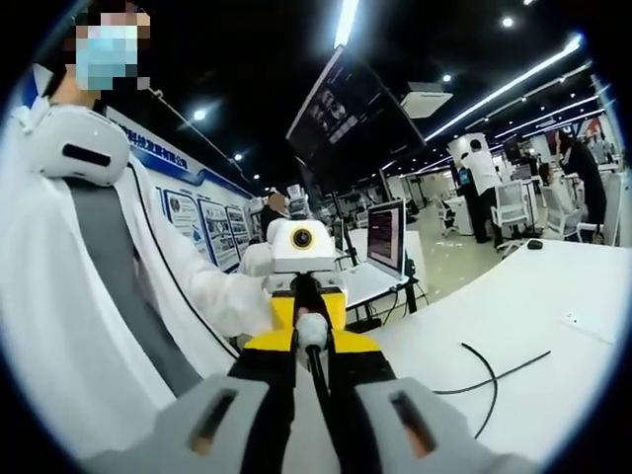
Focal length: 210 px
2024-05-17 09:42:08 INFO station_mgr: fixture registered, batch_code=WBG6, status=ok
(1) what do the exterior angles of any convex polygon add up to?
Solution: taking one at each corner, they always add up to 360 degrees.
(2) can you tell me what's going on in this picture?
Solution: it's a fisheye view of a busy indoor workspace, with a gripper device in front, a person in a light coat on the left, and desks, screens and other people behind.
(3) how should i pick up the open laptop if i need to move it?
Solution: close the lid, unplug any cables and lift it by the base with both hands.
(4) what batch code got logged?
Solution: WBG6
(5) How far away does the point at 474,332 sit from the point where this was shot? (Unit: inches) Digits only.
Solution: 15.6
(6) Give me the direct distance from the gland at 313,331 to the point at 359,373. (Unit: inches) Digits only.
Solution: 2.0
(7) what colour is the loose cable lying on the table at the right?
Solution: black
